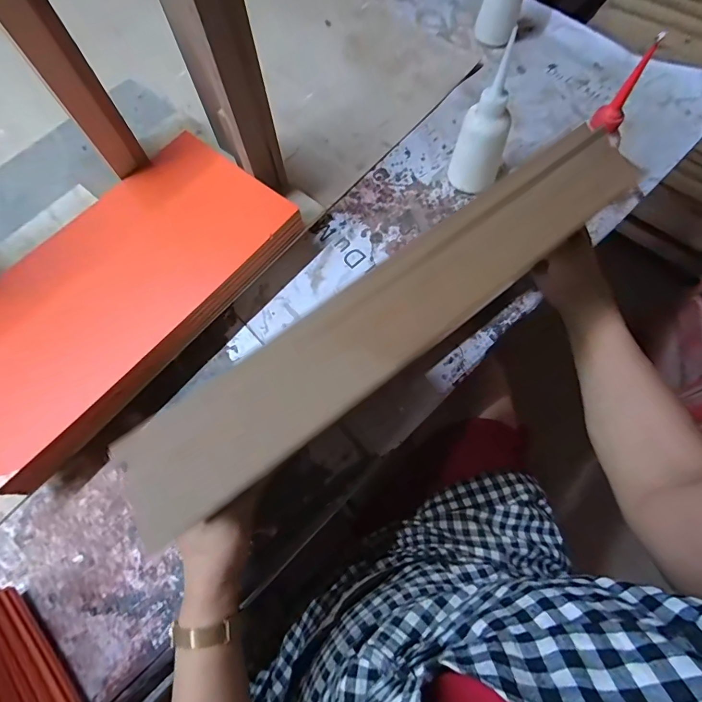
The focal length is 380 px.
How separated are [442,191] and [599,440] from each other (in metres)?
0.36

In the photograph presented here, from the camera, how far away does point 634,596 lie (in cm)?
21.9

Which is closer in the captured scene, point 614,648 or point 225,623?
point 614,648

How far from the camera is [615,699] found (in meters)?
0.16

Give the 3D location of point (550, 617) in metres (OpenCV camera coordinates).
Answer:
(0.106, 0.141, 0.202)

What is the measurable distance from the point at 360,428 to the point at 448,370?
0.12 metres

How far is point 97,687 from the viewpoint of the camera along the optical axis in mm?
331

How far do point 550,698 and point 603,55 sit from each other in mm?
835

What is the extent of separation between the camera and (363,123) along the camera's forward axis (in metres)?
0.57

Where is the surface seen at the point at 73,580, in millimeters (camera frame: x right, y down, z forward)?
(-264, 218, 363)

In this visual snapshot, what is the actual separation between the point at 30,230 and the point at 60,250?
10.7cm

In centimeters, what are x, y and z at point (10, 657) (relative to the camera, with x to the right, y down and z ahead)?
(-26.9, 24.2, 30.1)

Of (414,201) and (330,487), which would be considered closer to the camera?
(330,487)

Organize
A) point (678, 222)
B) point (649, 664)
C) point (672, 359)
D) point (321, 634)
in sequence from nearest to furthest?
point (649, 664), point (321, 634), point (672, 359), point (678, 222)

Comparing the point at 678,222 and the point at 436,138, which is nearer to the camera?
the point at 436,138

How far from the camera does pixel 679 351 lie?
2.967 ft

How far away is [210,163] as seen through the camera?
1.537ft

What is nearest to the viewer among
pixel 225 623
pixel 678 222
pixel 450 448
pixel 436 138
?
pixel 225 623

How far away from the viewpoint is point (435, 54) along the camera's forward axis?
0.63 metres

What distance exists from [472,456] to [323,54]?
0.68m

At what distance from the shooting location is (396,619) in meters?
0.29

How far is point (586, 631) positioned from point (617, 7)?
1167 mm

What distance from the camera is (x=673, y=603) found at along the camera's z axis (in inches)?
8.08
